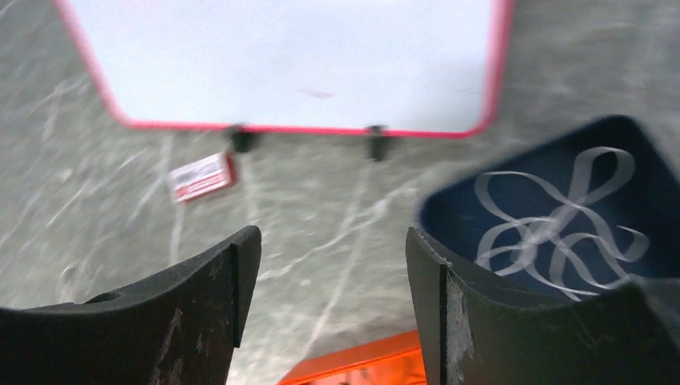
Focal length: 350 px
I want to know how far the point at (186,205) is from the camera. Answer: Somewhere near 401 mm.
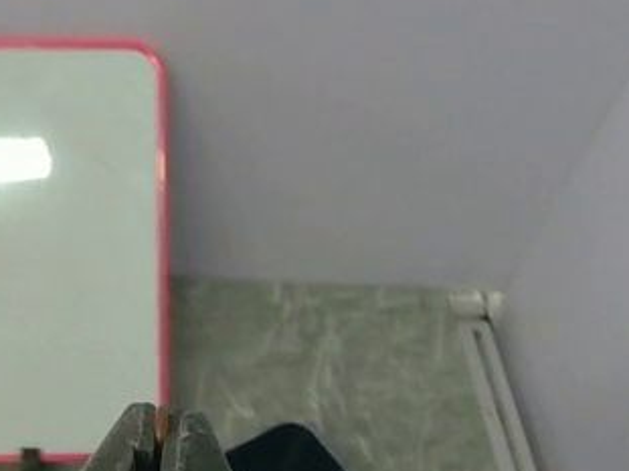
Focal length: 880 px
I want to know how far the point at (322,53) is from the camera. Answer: Somewhere near 652 mm.
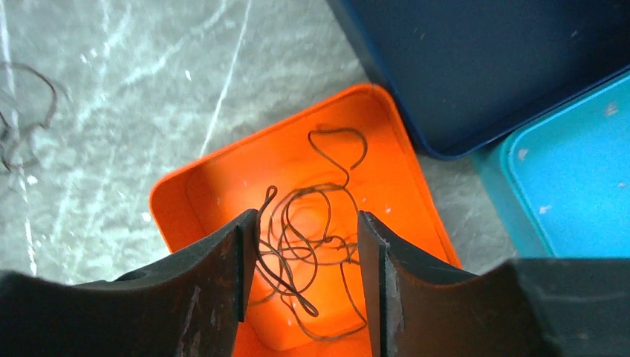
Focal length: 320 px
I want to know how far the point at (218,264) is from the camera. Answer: Somewhere near 89 mm.
